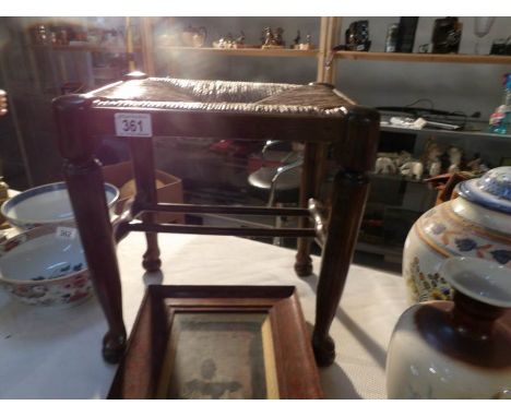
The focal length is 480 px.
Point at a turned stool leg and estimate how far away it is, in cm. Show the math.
Pixel: (91, 215)
Edge pixels: (69, 95), (119, 357)
Size in the image = sqrt((119 - 69)^2 + (357 - 95)^2) = 267 px
Real size ≈ 35.0 cm
Depth = focal length * real size / size in the image = 480 * 35.0 / 267 = 62.9 cm
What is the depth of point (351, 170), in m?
0.61
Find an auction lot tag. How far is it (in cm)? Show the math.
Pixel: (133, 124)
Edge pixels: (115, 121), (152, 128)
Size in the image = sqrt((152 - 115)^2 + (128 - 121)^2) = 38 px
Real size ≈ 4.7 cm
Depth = focal length * real size / size in the image = 480 * 4.7 / 38 = 59.4 cm
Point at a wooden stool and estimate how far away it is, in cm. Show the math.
Pixel: (222, 121)
Edge pixels: (64, 165), (368, 182)
Size in the image = sqrt((368 - 64)^2 + (182 - 165)^2) = 304 px
Real size ≈ 39.4 cm
Depth = focal length * real size / size in the image = 480 * 39.4 / 304 = 62.2 cm
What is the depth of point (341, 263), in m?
0.66
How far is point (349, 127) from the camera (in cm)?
58.6
